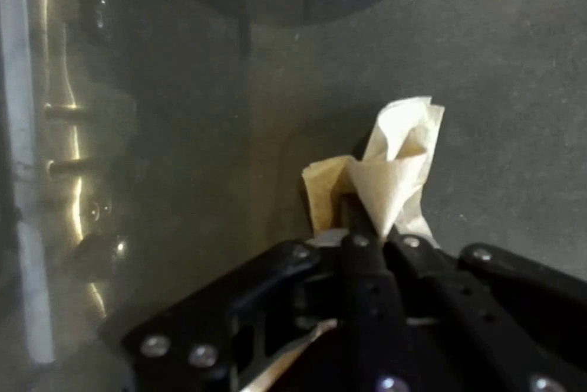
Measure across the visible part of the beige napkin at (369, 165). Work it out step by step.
Actual span ≈ 4.0 cm
Edge pixels: (318, 162), (429, 169)
Span in the image = √((429 - 318)² + (169 - 162)²) = 111 px
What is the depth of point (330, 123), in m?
0.174
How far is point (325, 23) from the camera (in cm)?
17.1
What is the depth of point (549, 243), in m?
0.161
